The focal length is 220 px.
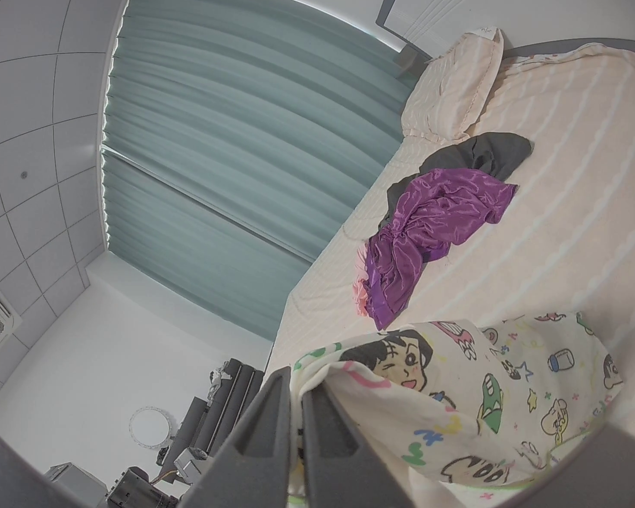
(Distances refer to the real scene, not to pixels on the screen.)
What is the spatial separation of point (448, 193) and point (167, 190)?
89.64 inches

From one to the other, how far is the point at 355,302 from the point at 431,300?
357 mm

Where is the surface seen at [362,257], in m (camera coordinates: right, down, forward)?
(0.144, 0.012, 0.706)

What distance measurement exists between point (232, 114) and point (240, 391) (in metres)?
2.849

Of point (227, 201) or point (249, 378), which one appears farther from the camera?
point (249, 378)

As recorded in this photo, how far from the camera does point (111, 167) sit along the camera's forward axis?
1.714 meters

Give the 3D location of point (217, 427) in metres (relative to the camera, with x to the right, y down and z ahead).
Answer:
(-1.018, 1.873, 1.856)

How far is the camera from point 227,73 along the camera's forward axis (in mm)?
1250

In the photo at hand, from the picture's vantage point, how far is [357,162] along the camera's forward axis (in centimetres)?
156.7

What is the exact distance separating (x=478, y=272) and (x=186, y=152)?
2087 millimetres

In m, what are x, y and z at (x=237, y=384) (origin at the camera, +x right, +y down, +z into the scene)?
(-0.930, 1.591, 2.334)

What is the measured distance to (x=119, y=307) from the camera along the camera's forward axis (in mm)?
2333

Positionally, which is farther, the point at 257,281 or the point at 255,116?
the point at 257,281

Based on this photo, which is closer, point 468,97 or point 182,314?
point 468,97

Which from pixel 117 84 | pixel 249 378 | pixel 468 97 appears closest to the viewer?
pixel 468 97

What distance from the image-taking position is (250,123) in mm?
1464

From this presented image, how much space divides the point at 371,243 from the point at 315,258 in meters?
1.414

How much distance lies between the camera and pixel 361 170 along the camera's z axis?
5.249 ft

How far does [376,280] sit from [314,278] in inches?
34.61

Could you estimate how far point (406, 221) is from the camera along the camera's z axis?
558 millimetres

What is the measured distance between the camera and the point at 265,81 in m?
1.288

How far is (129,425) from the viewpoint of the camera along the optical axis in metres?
1.583

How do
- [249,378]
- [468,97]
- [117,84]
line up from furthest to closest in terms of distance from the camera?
[249,378] > [117,84] > [468,97]
